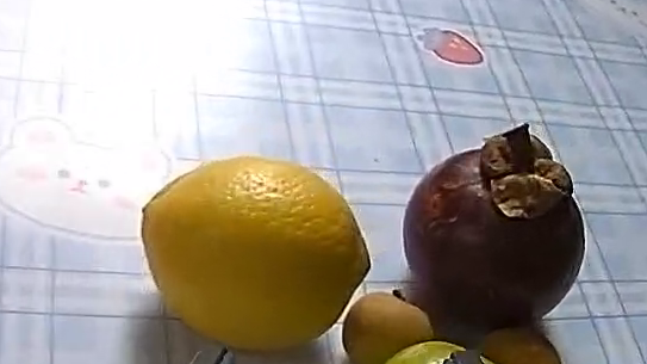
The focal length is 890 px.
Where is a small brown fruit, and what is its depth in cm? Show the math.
Location: (381, 321)
Edges: (345, 348), (415, 306)
Span in the image = sqrt((415 - 345)^2 + (348 - 306)^2) = 82 px
Physical span ≈ 2.4 cm
Depth = focal length * physical span / span in the image = 890 * 2.4 / 82 = 26.0 cm
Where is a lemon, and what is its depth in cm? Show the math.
Location: (255, 252)
Edges: (160, 291), (352, 214)
Span in the image = sqrt((352 - 160)^2 + (291 - 214)^2) = 207 px
Physical span ≈ 5.7 cm
Depth = focal length * physical span / span in the image = 890 * 5.7 / 207 = 24.5 cm
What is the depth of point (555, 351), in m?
0.268
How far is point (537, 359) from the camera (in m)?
0.261
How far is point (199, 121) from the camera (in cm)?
32.4
